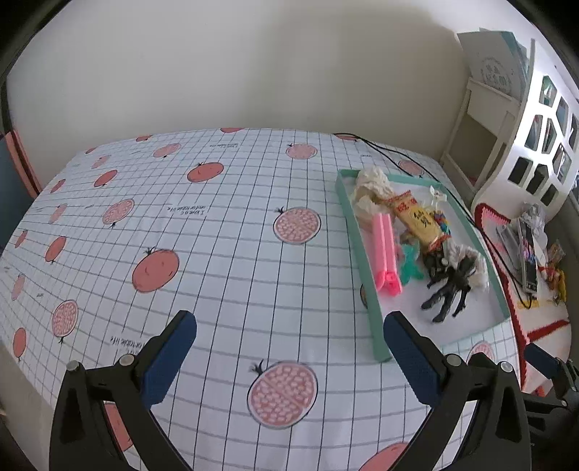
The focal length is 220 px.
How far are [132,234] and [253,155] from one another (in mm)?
269

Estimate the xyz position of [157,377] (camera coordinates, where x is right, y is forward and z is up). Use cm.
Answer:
(-4.8, 6.2, -4.7)

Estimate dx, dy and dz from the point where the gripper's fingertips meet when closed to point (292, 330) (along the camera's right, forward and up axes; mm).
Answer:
(4, 85, -47)

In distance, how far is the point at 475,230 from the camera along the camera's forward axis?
0.325 m

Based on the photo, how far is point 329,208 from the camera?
32.6cm

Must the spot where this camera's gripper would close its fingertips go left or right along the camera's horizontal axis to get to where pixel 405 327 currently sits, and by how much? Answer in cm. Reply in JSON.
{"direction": "right", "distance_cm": 5.2}

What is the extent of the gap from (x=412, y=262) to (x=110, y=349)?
37.5 cm

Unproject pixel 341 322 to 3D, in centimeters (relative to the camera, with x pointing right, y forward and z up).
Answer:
(5.6, 22.2, -7.7)

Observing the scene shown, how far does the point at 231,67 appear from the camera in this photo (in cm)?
42.7

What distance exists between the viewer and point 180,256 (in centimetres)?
26.2

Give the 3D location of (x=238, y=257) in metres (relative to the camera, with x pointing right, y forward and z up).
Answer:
(-0.061, 0.266, -0.009)

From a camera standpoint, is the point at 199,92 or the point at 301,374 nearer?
the point at 301,374

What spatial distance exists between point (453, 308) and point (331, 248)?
18.9 centimetres

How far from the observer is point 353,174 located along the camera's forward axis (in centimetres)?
34.6

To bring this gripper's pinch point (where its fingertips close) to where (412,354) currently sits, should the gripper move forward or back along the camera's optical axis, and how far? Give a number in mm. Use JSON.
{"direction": "back", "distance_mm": 57}

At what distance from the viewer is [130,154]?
0.443 m

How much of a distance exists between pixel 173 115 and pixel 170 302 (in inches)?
24.00

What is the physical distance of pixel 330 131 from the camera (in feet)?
1.853

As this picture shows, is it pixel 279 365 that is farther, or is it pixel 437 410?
pixel 279 365

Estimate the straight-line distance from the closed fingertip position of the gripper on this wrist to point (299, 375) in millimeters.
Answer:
102

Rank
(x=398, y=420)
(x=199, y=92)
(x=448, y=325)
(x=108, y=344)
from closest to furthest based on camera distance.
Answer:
1. (x=398, y=420)
2. (x=108, y=344)
3. (x=448, y=325)
4. (x=199, y=92)

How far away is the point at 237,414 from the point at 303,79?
663 millimetres

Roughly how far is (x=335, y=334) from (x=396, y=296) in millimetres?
89

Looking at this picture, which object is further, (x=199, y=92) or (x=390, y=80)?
(x=199, y=92)

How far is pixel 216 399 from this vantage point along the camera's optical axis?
6.57 inches

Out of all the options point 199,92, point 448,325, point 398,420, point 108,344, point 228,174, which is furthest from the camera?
point 199,92

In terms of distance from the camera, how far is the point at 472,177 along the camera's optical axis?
1.587 feet
